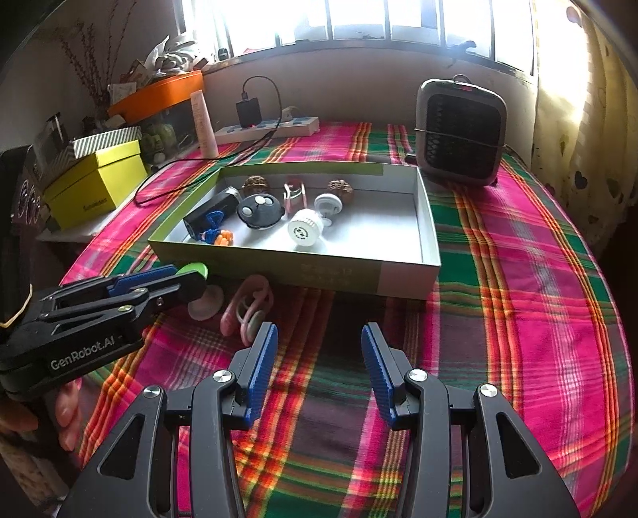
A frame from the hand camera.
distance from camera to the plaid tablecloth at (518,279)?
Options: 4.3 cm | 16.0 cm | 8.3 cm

16.0 cm

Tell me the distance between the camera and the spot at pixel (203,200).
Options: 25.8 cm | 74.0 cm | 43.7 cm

25.8 cm

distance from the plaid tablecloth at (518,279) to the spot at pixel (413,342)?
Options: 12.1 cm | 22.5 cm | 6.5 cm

12.1 cm

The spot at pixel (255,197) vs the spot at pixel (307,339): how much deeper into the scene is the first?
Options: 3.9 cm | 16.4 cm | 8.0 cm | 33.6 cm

8.0 cm

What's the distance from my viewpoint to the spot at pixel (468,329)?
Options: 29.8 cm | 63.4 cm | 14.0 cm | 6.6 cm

14.0 cm

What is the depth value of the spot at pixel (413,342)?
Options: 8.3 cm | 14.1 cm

14.1 cm

